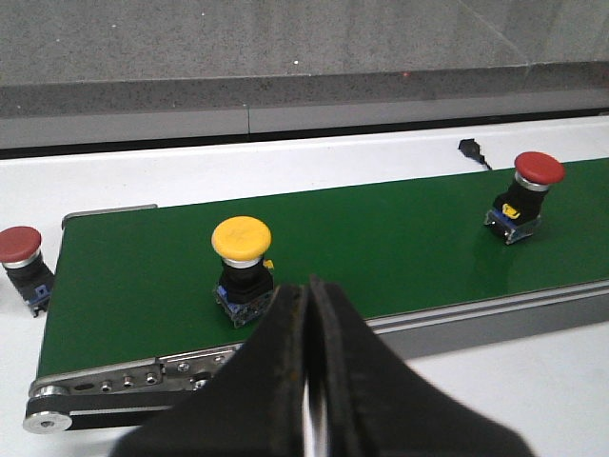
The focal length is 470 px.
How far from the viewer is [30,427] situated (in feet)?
0.943

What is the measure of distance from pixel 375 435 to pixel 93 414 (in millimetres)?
296

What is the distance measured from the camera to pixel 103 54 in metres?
0.559

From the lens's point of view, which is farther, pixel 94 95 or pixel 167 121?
pixel 167 121

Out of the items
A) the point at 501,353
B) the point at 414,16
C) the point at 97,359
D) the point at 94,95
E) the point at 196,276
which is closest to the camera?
the point at 97,359

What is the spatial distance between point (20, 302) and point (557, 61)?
68.4cm

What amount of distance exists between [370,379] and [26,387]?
387mm

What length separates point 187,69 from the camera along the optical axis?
549mm

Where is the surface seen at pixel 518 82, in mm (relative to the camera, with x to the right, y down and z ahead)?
(288, -169, 637)

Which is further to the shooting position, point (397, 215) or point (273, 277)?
point (397, 215)

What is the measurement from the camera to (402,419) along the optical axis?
62 mm

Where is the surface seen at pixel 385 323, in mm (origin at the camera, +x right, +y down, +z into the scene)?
(60, 87, 351)

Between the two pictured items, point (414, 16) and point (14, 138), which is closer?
point (14, 138)

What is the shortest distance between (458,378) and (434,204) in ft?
0.506

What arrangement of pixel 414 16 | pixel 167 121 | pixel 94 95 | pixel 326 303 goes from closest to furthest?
pixel 326 303, pixel 94 95, pixel 167 121, pixel 414 16

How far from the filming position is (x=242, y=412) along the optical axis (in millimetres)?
62

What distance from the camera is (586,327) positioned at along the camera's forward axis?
0.436m

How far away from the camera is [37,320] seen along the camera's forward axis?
1.338ft

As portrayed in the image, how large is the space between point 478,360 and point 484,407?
0.134ft

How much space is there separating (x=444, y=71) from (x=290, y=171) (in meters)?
0.234

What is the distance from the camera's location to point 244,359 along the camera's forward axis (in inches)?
3.12

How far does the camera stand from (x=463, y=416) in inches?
2.48

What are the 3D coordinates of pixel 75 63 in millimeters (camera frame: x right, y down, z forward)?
(-264, -166, 541)
